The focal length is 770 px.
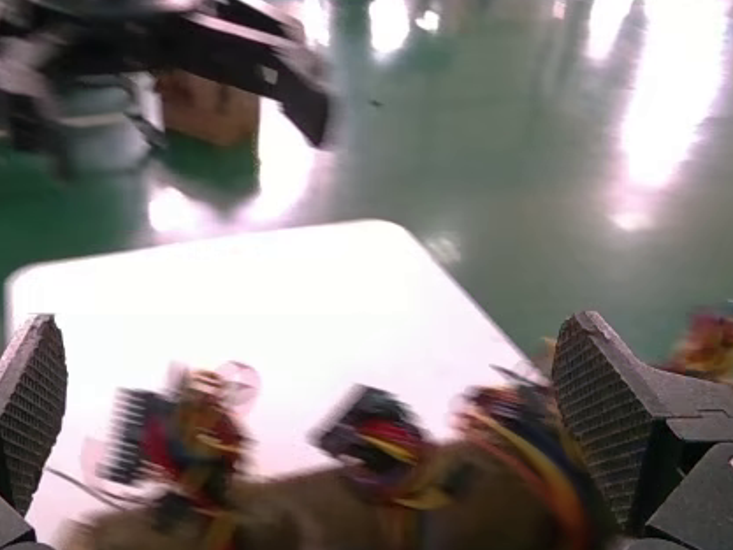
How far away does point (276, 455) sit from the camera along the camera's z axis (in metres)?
0.68

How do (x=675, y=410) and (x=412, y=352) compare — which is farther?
(x=412, y=352)

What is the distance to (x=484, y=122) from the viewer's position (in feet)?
9.66

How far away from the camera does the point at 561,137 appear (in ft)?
9.38

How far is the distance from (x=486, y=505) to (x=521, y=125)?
8.719ft

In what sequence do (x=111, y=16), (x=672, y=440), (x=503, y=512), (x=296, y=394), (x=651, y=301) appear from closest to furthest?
(x=672, y=440), (x=111, y=16), (x=503, y=512), (x=296, y=394), (x=651, y=301)

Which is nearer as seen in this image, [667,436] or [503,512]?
[667,436]

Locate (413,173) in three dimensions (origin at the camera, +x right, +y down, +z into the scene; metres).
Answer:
(0.142, -0.327, 2.529)

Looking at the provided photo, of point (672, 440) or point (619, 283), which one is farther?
point (619, 283)

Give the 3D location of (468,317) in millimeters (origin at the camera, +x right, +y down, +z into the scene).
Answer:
(113, 49, 908)

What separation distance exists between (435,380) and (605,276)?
4.600 feet

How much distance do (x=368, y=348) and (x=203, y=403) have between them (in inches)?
20.33

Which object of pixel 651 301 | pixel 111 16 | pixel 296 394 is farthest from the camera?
pixel 651 301

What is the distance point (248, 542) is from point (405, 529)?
0.08 m

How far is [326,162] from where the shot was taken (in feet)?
8.40

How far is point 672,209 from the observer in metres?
2.46

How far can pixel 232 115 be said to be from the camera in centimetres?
251.5

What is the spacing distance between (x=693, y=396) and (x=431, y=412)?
0.64m

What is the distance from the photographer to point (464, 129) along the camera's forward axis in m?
2.87

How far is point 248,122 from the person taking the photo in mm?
2588

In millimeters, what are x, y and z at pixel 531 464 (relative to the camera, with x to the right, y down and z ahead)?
(79, 94, 390)

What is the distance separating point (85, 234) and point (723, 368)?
1977 mm

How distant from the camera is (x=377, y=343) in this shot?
847 mm
